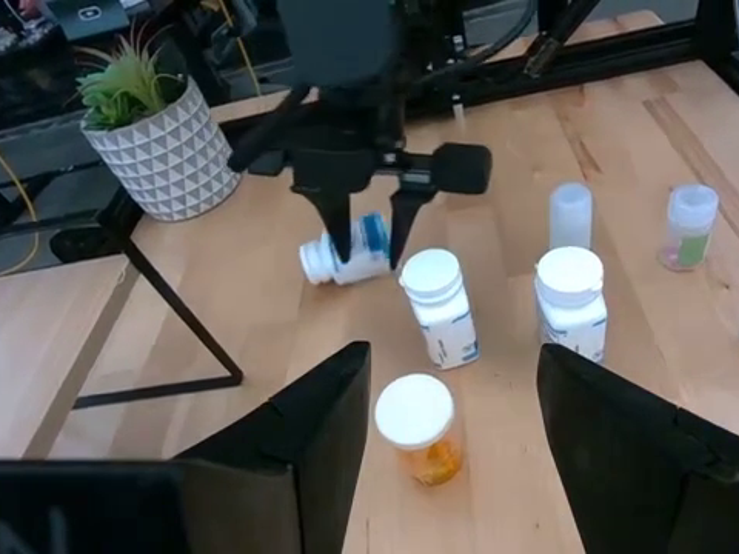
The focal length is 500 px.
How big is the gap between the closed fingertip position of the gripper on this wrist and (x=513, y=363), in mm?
271

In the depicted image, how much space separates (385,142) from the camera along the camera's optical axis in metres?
0.329

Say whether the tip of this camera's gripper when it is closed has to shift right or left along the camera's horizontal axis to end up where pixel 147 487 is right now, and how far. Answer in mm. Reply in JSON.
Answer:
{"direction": "left", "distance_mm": 35}

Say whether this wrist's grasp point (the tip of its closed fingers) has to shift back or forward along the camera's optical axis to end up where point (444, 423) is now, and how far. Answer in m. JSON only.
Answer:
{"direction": "forward", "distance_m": 0.165}

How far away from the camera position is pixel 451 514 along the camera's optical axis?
300mm

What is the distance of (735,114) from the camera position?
488mm

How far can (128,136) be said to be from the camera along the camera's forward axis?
0.550 meters

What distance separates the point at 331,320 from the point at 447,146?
18.0 centimetres

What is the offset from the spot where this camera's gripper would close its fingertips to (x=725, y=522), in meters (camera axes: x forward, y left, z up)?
(-0.059, -0.018, -0.006)

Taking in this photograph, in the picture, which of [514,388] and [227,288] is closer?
[514,388]

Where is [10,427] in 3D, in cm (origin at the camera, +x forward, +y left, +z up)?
(24.6, 16.8, -7.0)

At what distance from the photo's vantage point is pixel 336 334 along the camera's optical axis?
16.98 inches

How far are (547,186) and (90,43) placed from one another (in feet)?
6.613

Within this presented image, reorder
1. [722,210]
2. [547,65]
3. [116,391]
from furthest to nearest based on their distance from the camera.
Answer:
[547,65], [116,391], [722,210]

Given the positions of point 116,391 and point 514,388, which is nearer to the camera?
point 514,388

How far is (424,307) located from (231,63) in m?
2.823

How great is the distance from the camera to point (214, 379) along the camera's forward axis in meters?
0.432

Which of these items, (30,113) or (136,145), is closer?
(136,145)

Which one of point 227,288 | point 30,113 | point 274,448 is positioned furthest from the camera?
point 30,113

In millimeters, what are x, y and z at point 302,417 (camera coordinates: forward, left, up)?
(71, 9, -20)

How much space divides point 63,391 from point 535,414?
275 mm

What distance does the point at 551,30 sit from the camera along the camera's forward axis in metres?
0.573

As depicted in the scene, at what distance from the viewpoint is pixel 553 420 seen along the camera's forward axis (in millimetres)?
93

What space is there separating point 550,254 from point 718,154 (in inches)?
11.20

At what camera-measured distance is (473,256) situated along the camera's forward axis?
0.450 m

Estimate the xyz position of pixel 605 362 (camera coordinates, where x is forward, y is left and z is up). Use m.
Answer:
(0.339, -0.167, -0.061)

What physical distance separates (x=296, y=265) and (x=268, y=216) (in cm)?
10.7
